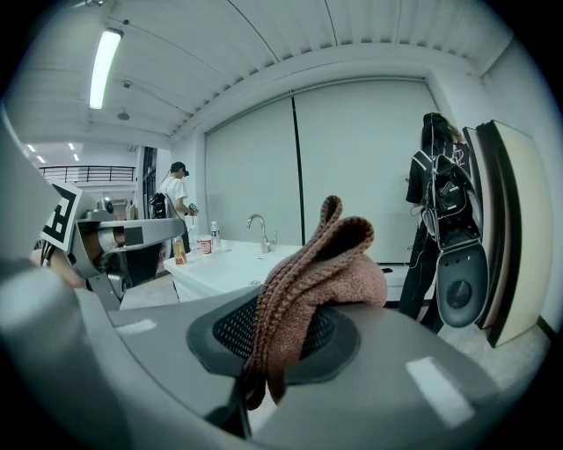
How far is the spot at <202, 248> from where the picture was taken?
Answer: 80.2 cm
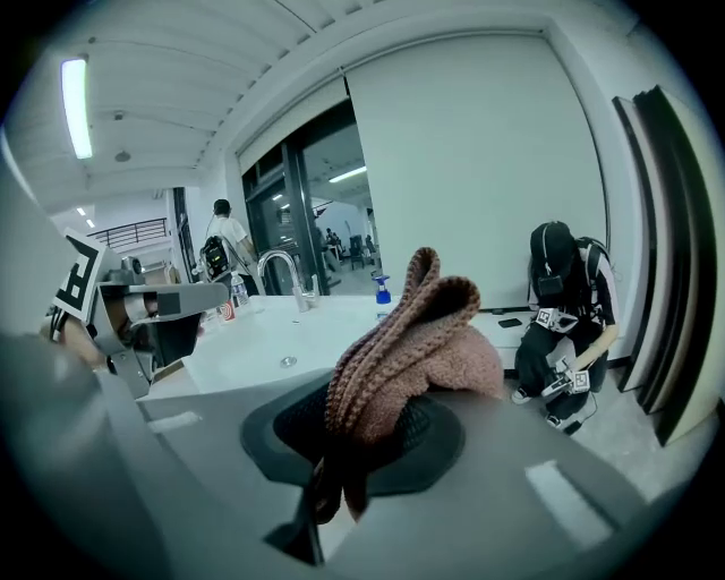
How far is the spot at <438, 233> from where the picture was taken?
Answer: 100.8 cm
